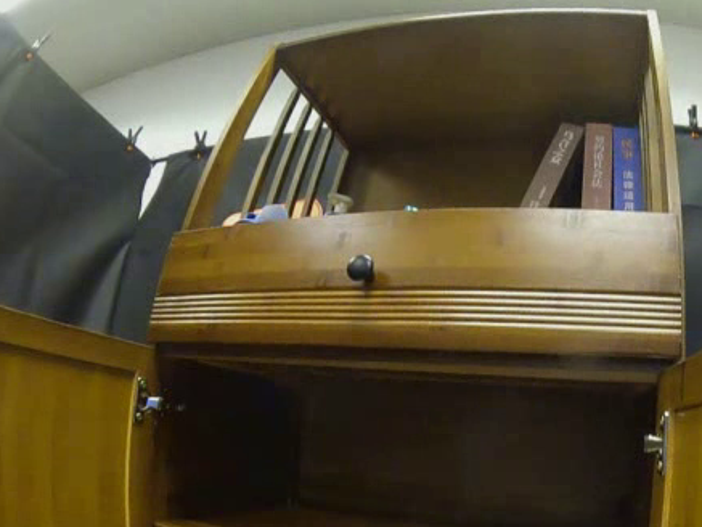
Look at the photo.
(1) Estimate how far from the lens the surface at <503, 166> is.
A. 1438 mm
B. 1003 mm
C. 2060 mm
D. 700 mm
Solution: B
(2) What's the distance between the surface at <503, 166> and the surface at <387, 214>?
A. 927 mm
B. 555 mm
Solution: B
(3) How far does the surface at <404, 140> lie from the point of view of this shot?
A. 4176 mm
B. 1111 mm
C. 2154 mm
D. 8099 mm
Solution: B
(4) Would you say the surface at <187, 73> sits under 1000 mm away from the camera?
A. No
B. Yes
Solution: A
(5) What's the depth of the surface at <387, 214> in this frame?
A. 299 mm
B. 541 mm
Solution: B
